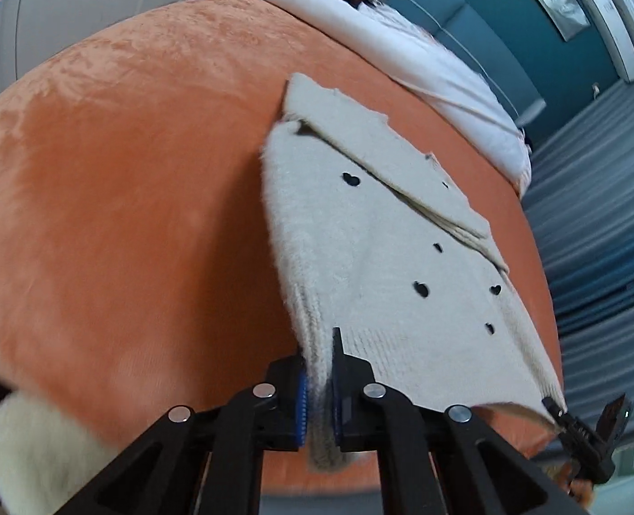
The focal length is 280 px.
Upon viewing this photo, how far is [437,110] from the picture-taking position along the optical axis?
0.898 m

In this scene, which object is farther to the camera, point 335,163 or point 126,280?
point 335,163

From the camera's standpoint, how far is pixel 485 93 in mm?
1028

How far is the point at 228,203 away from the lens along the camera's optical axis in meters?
0.230

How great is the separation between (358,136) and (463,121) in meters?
0.895

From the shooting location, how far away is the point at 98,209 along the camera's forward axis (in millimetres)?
157

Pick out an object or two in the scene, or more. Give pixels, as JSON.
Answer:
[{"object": "cream sweater", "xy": [392, 261]}]

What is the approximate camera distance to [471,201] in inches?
26.02

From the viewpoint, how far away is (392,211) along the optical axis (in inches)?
12.25

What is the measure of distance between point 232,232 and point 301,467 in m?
0.195

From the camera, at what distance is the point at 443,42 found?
1195mm

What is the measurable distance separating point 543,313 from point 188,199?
1152mm

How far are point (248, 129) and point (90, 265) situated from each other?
0.749 feet

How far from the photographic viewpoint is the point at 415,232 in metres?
0.323

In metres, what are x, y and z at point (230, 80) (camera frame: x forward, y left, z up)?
(0.327, 0.124, 0.255)

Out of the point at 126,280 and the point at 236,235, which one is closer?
the point at 126,280

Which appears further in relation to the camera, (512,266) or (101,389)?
(512,266)

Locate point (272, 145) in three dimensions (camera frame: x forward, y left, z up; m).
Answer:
(0.244, 0.042, 0.105)
